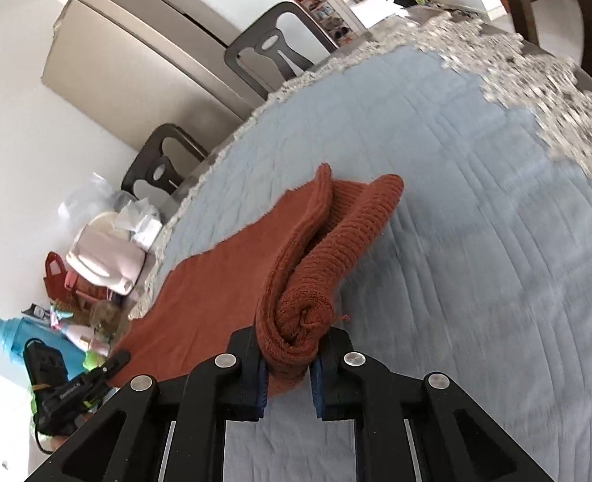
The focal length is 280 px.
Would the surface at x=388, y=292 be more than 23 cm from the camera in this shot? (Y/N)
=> N.
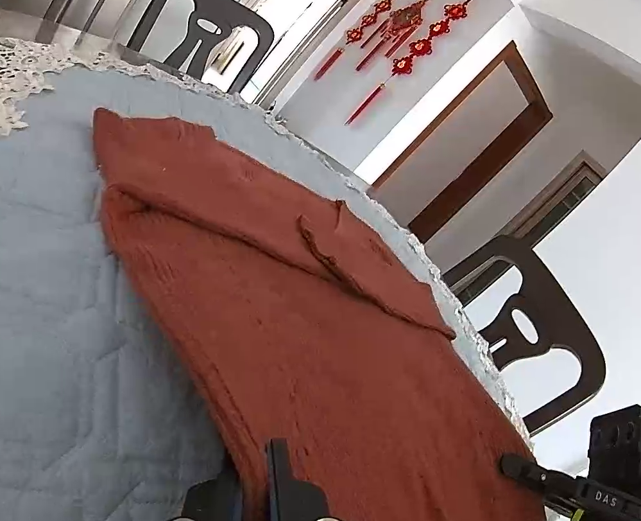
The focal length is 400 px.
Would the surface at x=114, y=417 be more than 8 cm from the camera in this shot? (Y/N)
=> Y.
